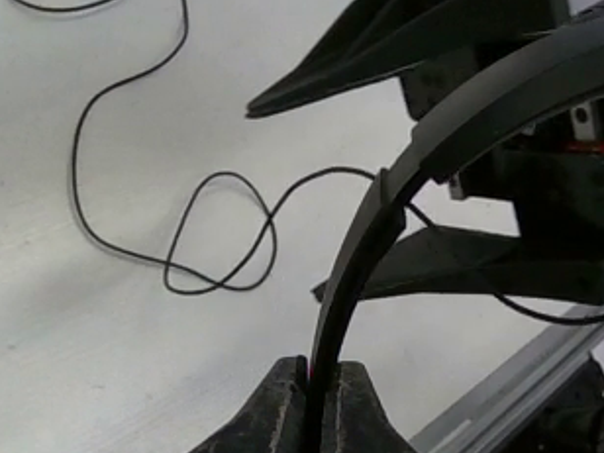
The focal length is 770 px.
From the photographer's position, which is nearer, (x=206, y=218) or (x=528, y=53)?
(x=528, y=53)

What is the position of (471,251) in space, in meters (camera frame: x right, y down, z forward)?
(0.072, 0.011, 0.324)

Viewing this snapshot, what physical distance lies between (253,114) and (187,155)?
257 mm

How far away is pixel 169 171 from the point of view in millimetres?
543

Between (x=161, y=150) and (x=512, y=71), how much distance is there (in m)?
0.452

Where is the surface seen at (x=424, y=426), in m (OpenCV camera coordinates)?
(0.098, 0.161, 0.603)

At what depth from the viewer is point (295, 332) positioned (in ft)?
1.850

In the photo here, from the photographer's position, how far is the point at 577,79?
0.104 meters

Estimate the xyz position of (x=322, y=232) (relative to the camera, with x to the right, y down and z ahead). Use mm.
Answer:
(16, 5, 600)

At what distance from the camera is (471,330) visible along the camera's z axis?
0.659 m

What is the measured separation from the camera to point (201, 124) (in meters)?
0.565

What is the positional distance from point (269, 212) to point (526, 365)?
285mm

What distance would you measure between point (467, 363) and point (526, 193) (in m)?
0.361

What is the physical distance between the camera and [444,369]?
631mm

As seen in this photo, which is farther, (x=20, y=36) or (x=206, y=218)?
(x=206, y=218)

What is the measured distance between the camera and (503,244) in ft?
1.054

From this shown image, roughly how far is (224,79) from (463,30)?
33.4 centimetres

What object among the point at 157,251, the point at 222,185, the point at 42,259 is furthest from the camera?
the point at 222,185

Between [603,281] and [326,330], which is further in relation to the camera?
[603,281]

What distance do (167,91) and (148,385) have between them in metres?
0.206

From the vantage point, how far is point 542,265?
0.300 m

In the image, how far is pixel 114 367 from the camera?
0.487 meters

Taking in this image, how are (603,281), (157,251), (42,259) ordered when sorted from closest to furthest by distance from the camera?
(603,281) → (42,259) → (157,251)
